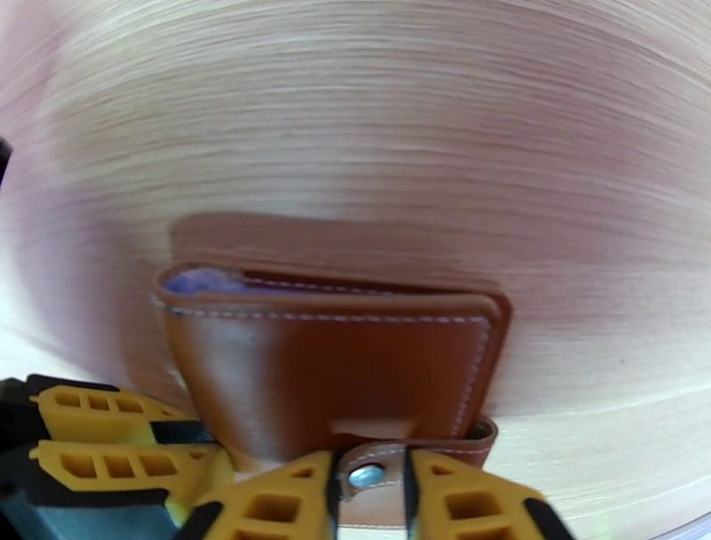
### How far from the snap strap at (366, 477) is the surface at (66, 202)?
~11.4 cm

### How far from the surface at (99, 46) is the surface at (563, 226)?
~11.0 cm

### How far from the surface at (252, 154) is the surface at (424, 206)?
~3.4 cm

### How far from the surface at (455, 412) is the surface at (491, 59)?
~7.6 cm

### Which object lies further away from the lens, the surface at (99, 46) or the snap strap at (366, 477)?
the snap strap at (366, 477)

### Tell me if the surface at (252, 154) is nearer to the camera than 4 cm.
no

